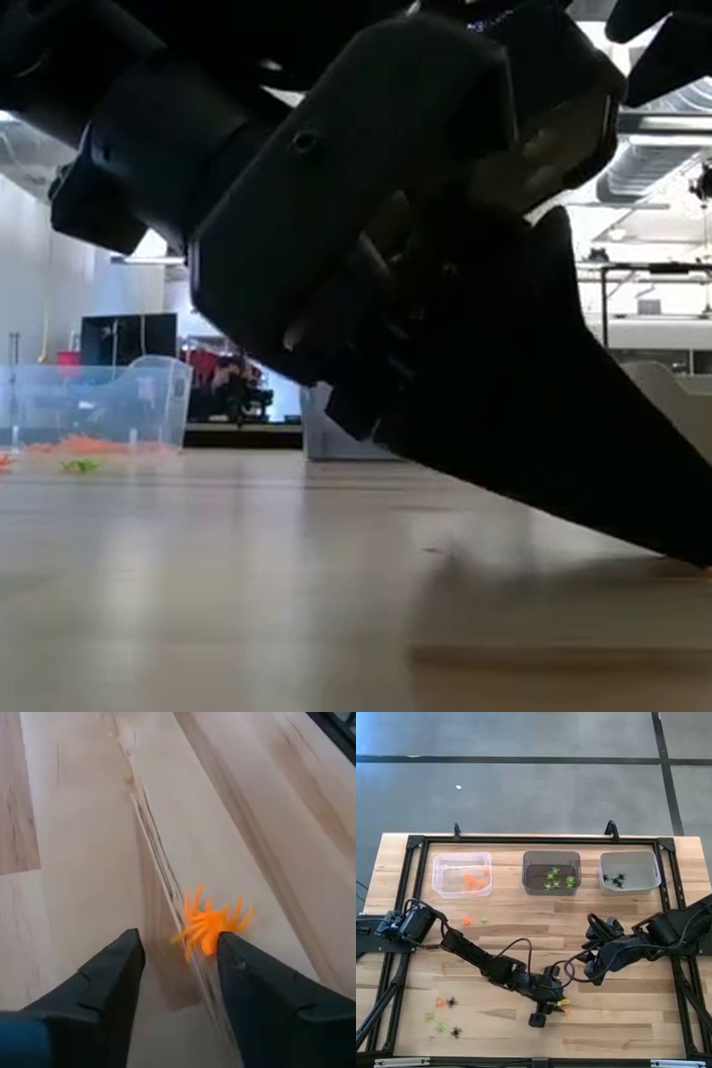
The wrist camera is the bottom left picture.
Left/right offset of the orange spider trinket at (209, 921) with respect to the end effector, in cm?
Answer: 0.8 centimeters right
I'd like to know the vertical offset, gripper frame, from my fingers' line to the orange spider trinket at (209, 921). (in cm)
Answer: 1.3 centimeters up
